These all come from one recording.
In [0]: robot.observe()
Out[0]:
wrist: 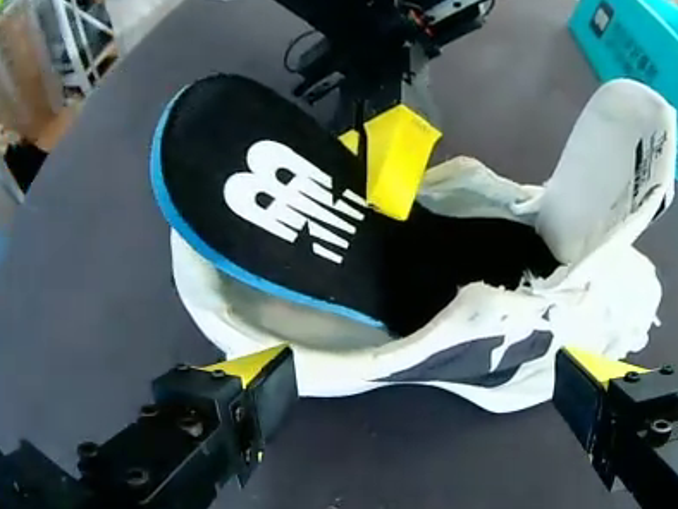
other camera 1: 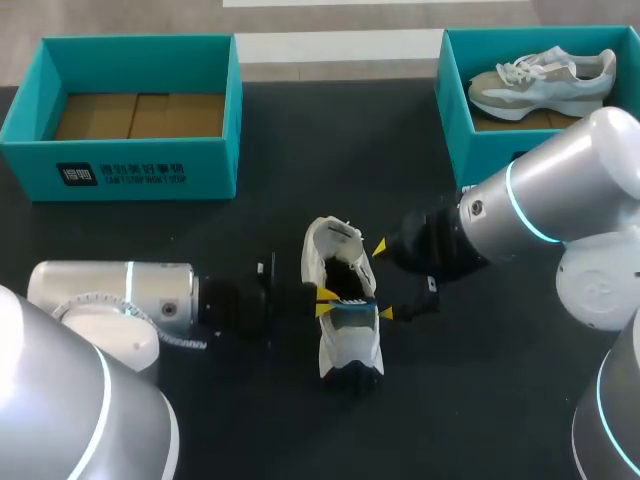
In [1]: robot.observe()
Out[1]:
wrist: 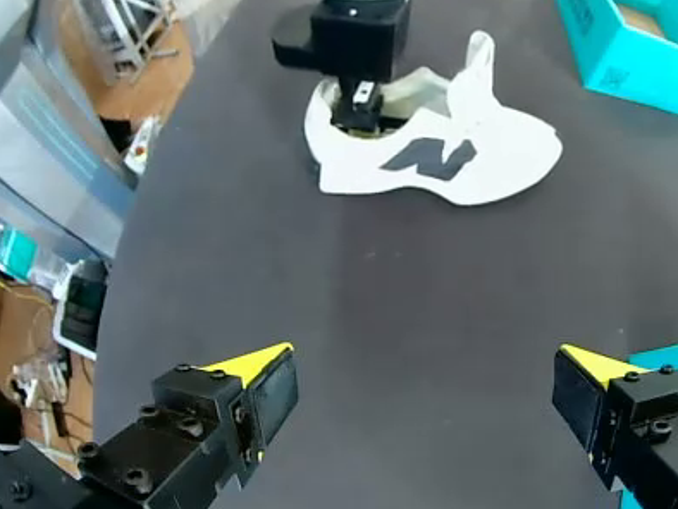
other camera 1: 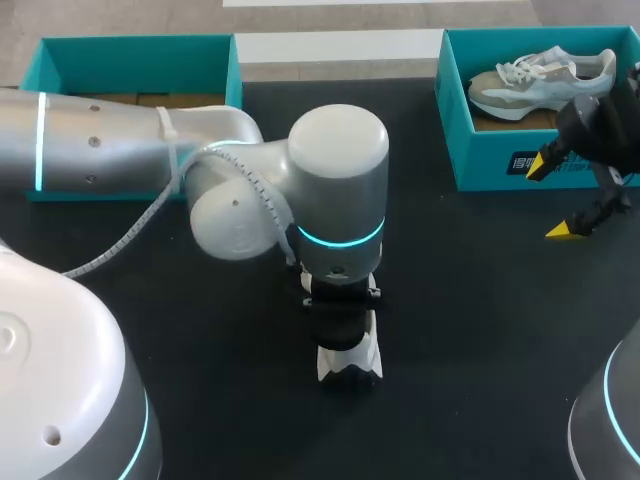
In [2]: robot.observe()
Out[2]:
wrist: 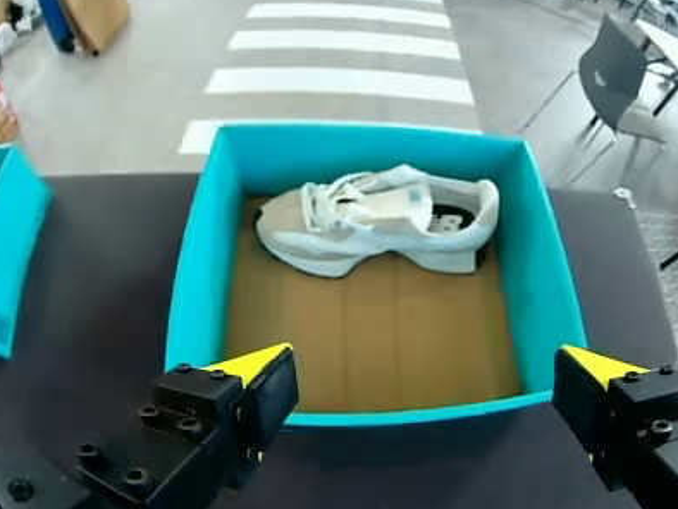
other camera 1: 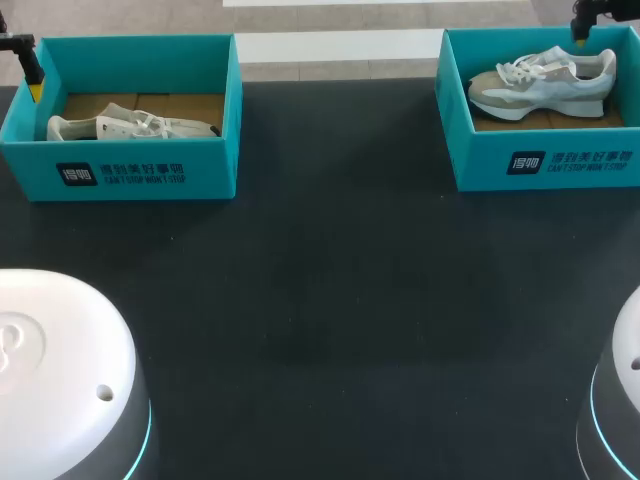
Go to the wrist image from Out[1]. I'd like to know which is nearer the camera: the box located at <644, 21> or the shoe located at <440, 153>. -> shoe
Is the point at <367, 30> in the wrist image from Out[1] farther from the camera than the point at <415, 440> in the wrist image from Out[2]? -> nope
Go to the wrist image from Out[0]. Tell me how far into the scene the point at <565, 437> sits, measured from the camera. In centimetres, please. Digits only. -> 17.9
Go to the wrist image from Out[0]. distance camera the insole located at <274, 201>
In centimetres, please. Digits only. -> 10.7
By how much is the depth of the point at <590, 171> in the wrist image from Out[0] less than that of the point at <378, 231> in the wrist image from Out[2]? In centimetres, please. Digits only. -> 26.0
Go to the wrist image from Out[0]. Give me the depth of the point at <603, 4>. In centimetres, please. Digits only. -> 32.8
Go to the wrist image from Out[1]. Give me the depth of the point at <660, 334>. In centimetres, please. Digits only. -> 29.9
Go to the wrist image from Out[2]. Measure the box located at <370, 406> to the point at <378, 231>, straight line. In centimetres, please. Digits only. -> 19.7
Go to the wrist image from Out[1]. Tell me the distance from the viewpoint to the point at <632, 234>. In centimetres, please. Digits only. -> 34.4
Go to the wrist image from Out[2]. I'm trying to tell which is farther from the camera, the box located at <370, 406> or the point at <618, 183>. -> point at <618, 183>
